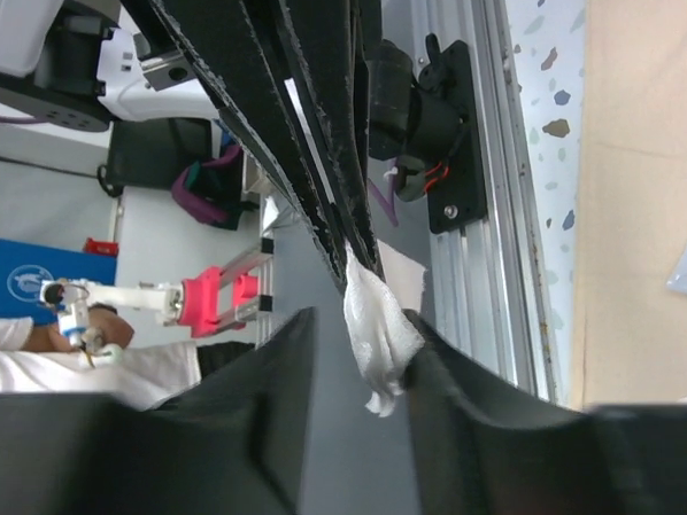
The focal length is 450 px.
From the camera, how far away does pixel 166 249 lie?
7.445 ft

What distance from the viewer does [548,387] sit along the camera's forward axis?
1.119 ft

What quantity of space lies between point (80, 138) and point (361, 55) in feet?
7.898

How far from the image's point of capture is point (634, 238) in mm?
295

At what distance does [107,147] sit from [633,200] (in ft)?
7.772

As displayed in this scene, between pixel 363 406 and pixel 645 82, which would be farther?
pixel 363 406

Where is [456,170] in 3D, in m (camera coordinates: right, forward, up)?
(0.112, 0.445, 0.087)

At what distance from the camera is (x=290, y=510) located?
100mm

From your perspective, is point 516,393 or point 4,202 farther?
point 4,202

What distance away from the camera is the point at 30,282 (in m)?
1.933

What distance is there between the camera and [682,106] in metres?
0.280

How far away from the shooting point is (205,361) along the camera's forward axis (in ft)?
3.675

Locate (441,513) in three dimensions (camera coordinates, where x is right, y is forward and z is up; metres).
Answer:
(0.017, 0.078, -0.045)

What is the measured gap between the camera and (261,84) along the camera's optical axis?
0.099 m

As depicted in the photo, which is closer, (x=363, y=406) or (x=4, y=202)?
(x=363, y=406)

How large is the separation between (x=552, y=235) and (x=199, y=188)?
177.3 centimetres

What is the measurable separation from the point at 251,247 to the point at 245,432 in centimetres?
84.6
